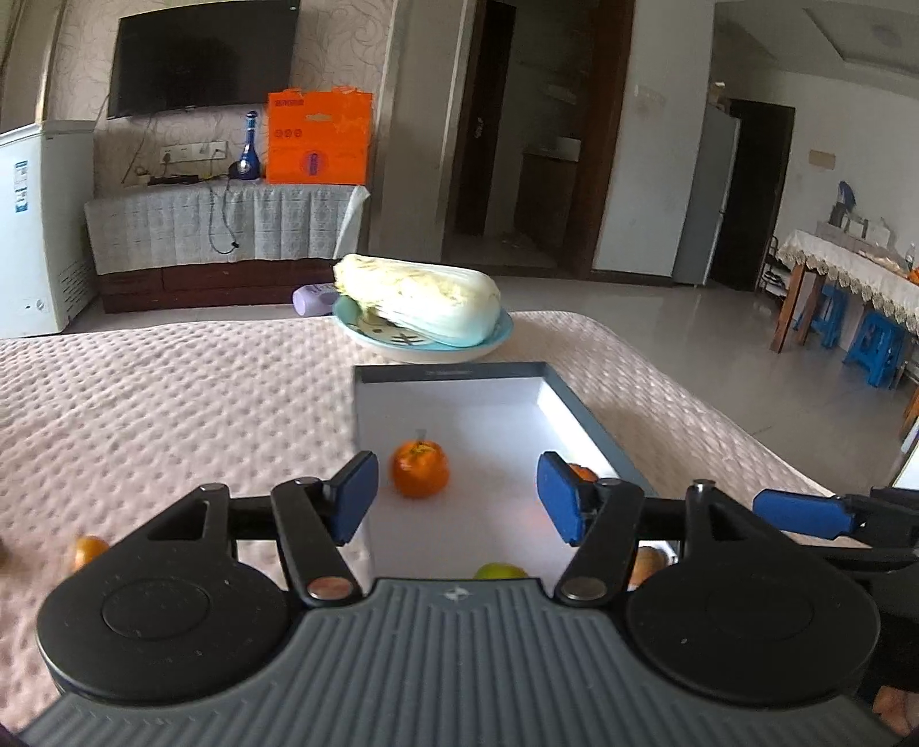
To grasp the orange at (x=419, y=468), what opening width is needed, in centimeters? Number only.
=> 3.9
